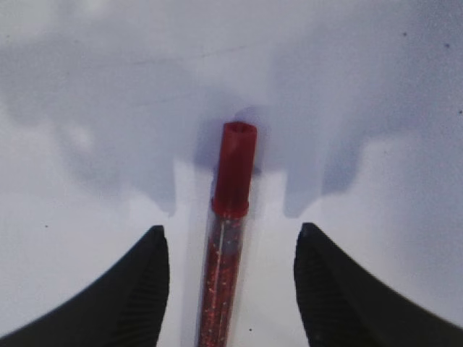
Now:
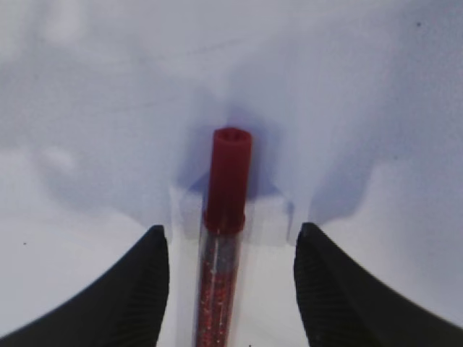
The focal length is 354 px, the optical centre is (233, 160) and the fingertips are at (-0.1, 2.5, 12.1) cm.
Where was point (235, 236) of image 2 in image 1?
[240, 220]
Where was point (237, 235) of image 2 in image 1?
[242, 219]
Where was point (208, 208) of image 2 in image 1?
[216, 194]
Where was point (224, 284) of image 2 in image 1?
[229, 265]
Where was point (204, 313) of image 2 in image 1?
[209, 293]
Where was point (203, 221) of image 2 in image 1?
[211, 205]
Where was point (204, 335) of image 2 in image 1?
[209, 314]
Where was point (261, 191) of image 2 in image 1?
[265, 169]
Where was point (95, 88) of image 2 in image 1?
[116, 83]
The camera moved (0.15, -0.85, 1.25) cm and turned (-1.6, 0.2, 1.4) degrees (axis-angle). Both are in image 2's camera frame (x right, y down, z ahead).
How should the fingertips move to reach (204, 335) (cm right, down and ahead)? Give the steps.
In image 1: (209, 314)
Lens distortion: small
Without the rotation = (209, 314) rotated by (1.6, -0.2, -1.4) degrees = (212, 303)
Shift in y = 303 − 335 = -32 px
Pixels from centre = 303 − 160 = 143 px
Depth = (focal length × move down − pixels from centre × move ahead) / shift = (354 × (-0.85) − 143 × 1.25) / (-32) = (-300.9 − 178.75) / (-32) = -479.65 / (-32) = 15.0 cm
Right of the camera = (x − centre x) × depth / focal length = (204 − 233) × 15.0 / 354 = -1.2 cm
Down from the camera = (y − centre y) × depth / focal length = (335 − 160) × 15.0 / 354 = 7.4 cm
Offset = (right, down, depth) − fingertips = (-1.2, 7.4, 15.0) − (-0.1, 2.5, 12.1) = (-1.1, 4.9, 2.9) cm
Between the fingers? no
